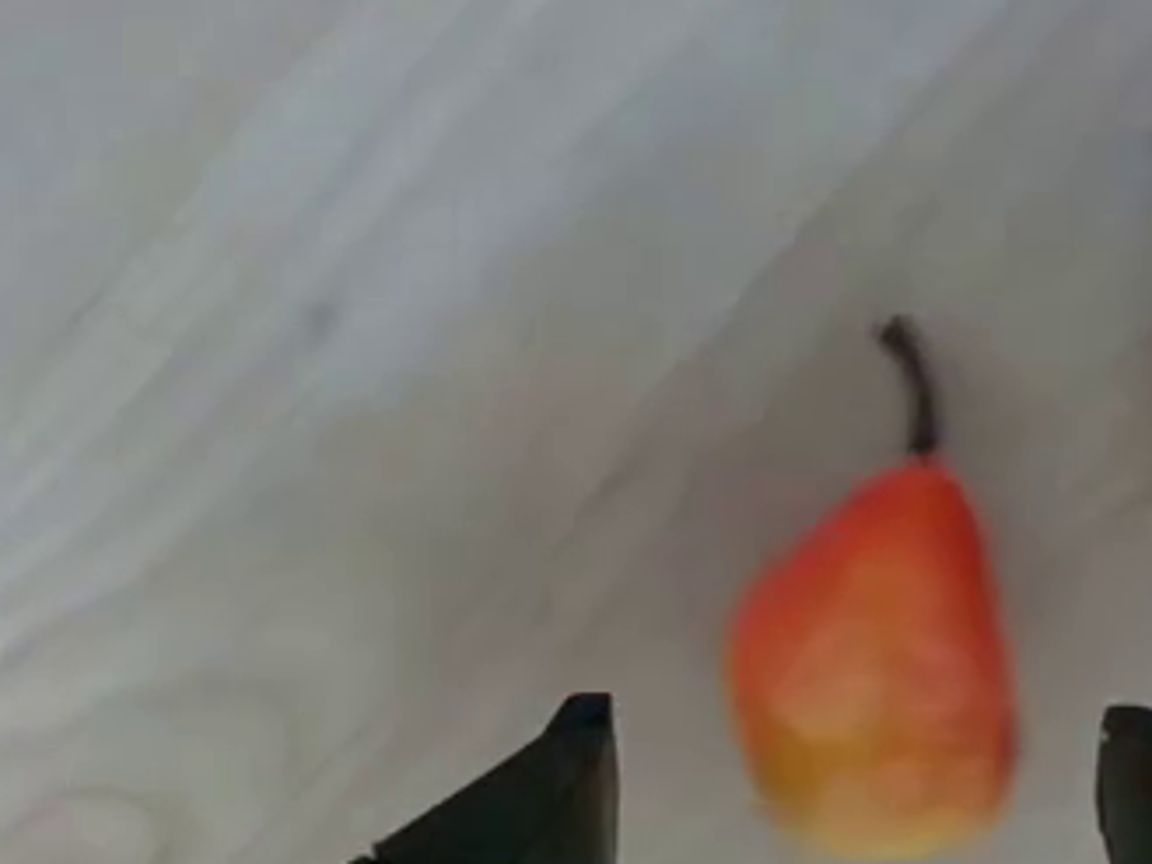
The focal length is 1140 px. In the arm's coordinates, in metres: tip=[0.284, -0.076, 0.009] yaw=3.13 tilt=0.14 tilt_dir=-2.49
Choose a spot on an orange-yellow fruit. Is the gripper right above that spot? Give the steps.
Orange-yellow fruit: pixel (866, 666)
Where the gripper would land: (852, 747)
Gap right in the picture: about 0.000 m
Gap up in the picture: about 0.010 m
Picture right, in the arm's axes = (cos(yaw), sin(yaw)) = (cos(3.13), sin(3.13)) = (-1.000, 0.012)
Picture up, in the arm's axes = (-sin(yaw), cos(yaw)) = (-0.012, -1.000)
Move = gap right * picture right + gap up * picture up = 0.000 * (-1.000, 0.012) + 0.010 * (-0.012, -1.000) = (0.000, -0.010) m
Goal = tip + move = (0.284, -0.076) + (0.000, -0.010) = (0.284, -0.086) m
Length of the move = sqrt(0.000^2 + (-0.010)^2) = 0.010 m
Lined up (within 0.02 m)? 0.010 < 0.02, so yes
